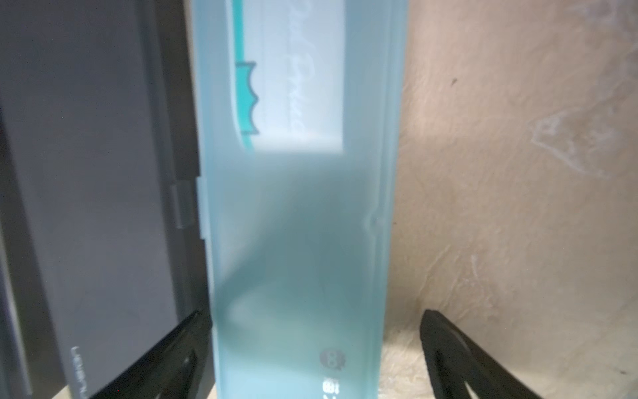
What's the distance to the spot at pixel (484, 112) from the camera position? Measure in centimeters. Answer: 8.5 centimeters
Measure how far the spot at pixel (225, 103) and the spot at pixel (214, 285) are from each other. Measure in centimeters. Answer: 7.1 centimeters
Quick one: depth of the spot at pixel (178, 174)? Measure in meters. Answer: 0.091 meters
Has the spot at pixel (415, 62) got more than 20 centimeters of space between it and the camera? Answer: no
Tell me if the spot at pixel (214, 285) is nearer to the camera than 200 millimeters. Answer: yes
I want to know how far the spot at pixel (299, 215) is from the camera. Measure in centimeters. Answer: 8.8 centimeters
